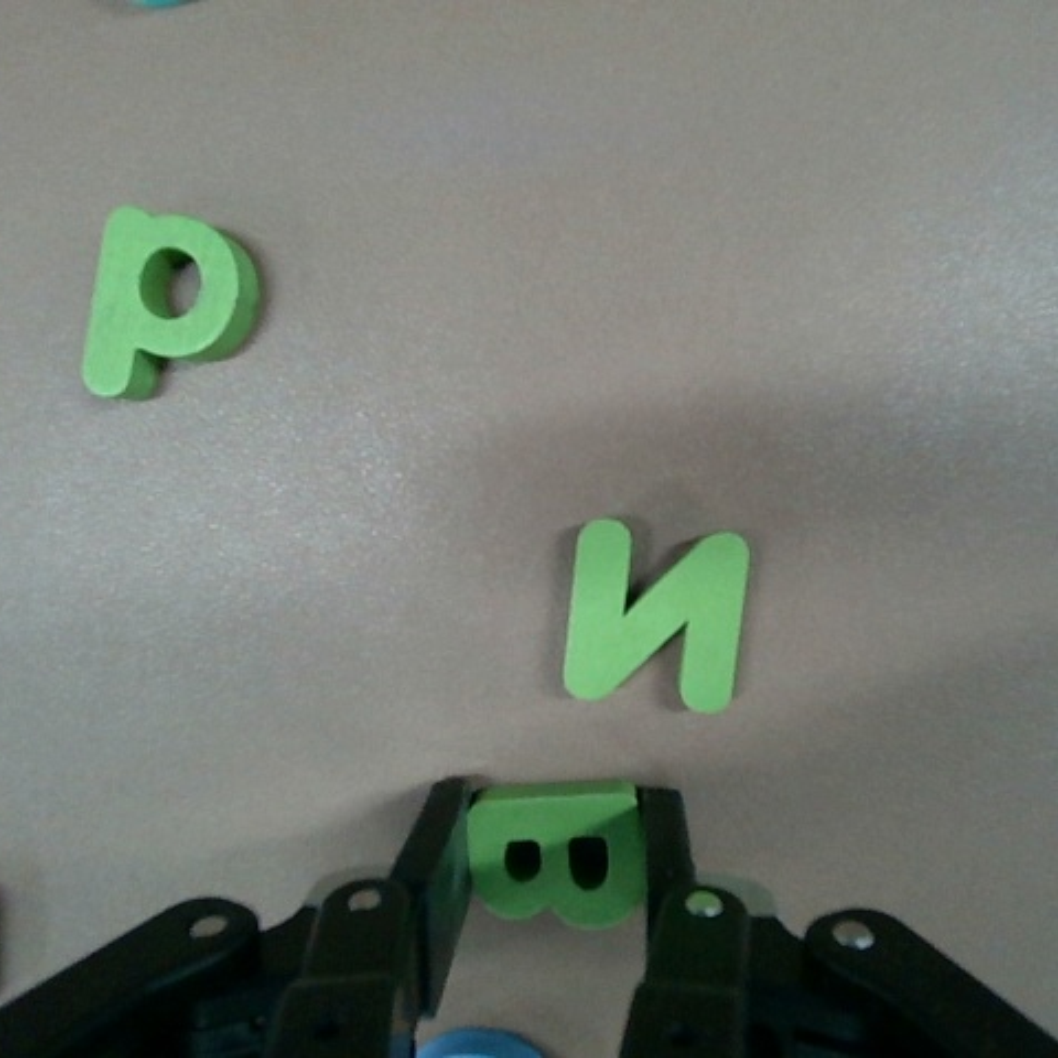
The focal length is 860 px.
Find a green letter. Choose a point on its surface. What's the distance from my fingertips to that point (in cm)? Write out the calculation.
Where the fingertips would meet: at (555, 861), depth ≈ 16.4 cm
Green letter: at (552, 851), depth ≈ 15.0 cm
Ahead = object depth - fingertip depth = 15.0 - 16.4 = -1.4 cm
Right of the fingertips ≈ 0.0 cm
Down from the fingertips ≈ -0.7 cm
Total distance = √(ahead² + right² + down²) = √((-1.4)² + 0.0² + (-0.7)²) = 1.6 cm
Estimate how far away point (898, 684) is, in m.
0.157
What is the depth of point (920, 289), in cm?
15.3
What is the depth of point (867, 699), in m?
0.157
